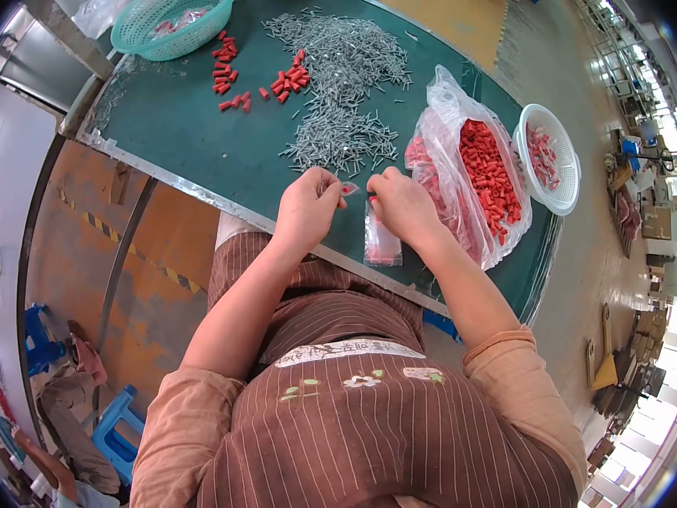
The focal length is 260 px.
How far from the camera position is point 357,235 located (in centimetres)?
43.5

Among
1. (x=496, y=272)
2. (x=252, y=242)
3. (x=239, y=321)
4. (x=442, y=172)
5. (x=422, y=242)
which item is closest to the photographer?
(x=239, y=321)

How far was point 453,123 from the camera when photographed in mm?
351

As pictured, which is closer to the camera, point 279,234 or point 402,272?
point 279,234

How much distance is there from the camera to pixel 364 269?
43.5 centimetres

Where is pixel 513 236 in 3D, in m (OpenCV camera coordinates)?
(0.349, -0.036, 0.435)

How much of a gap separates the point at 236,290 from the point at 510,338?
1.140 ft

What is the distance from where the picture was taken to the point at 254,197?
1.299ft

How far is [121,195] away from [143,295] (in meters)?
0.500

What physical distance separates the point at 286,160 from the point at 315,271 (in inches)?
7.33

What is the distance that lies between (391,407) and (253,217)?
336mm

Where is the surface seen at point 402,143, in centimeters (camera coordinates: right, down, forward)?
(11.6, -20.0, 43.5)

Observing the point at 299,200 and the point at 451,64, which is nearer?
the point at 299,200

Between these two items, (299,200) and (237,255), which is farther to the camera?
(237,255)

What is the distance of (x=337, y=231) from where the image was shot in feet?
1.391

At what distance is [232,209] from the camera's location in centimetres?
39.1

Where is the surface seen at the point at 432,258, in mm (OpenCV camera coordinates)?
(124, 5, 328)

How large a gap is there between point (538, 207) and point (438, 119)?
0.398 meters

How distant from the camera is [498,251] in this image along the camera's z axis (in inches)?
17.22

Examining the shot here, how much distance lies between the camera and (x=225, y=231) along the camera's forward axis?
0.444m

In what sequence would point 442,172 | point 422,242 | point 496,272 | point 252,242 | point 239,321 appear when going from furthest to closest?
point 496,272 → point 252,242 → point 442,172 → point 422,242 → point 239,321

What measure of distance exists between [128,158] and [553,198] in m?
0.978

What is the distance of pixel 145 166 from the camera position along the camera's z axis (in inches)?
13.87
